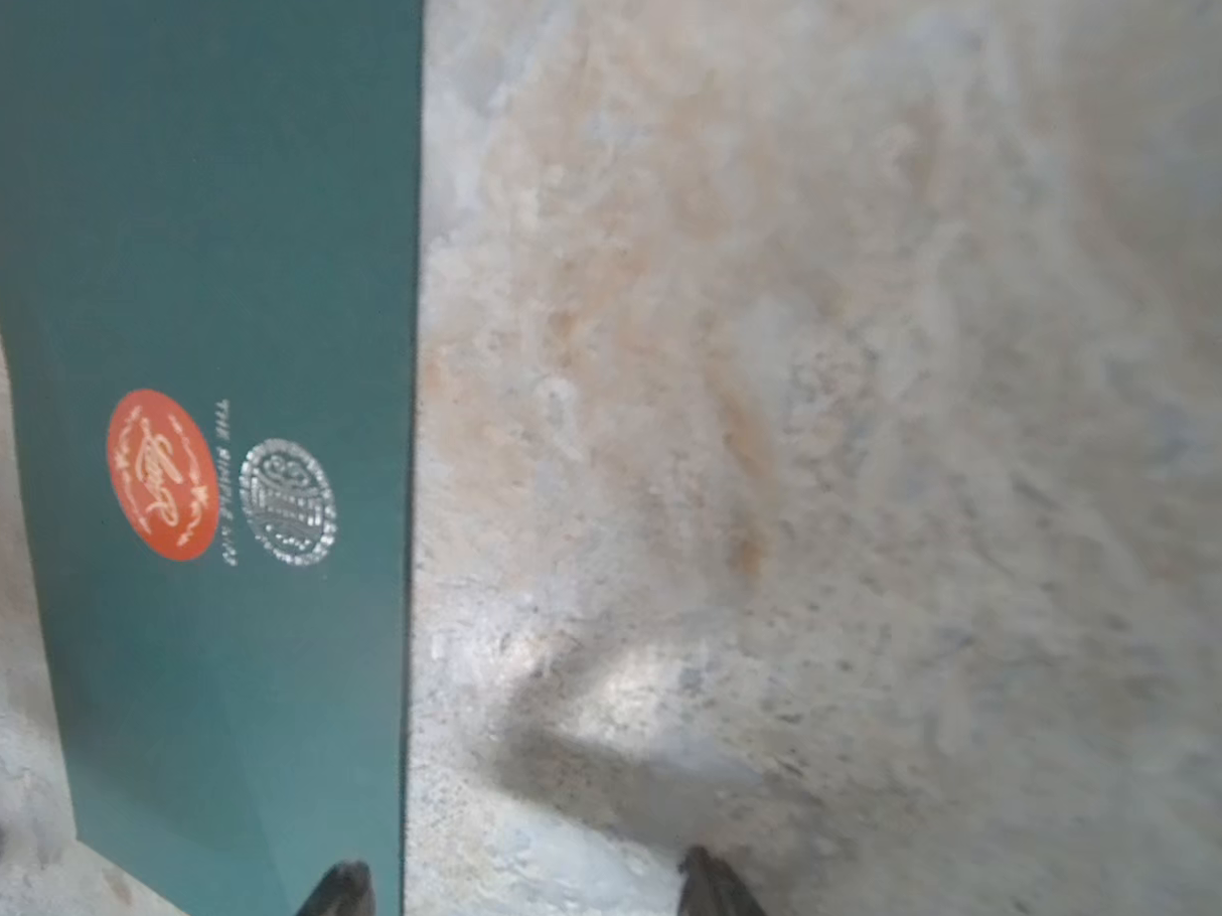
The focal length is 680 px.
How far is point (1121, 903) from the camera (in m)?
0.07
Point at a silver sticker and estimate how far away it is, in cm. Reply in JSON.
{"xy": [287, 500], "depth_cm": 12.0}
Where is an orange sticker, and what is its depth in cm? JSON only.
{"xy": [160, 471], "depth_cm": 13.6}
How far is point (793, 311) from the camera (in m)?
0.07
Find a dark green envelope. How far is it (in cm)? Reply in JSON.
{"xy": [180, 13], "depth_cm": 10.6}
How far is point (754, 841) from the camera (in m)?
0.09
